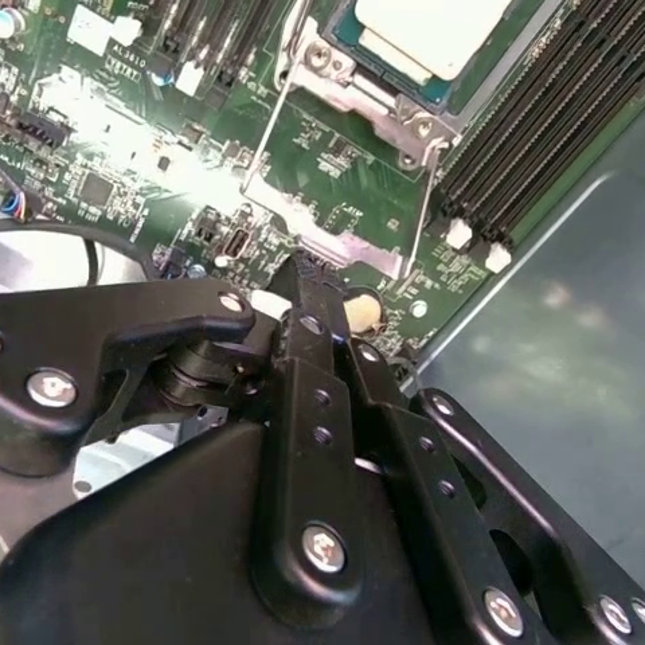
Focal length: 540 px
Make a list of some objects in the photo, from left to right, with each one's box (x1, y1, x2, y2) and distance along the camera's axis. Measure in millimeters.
- black cable: [83, 239, 99, 286], 233 mm
- black memory slot: [218, 0, 280, 87], 179 mm
- black memory slot: [442, 0, 618, 196], 188 mm
- black memory slot: [450, 3, 633, 210], 183 mm

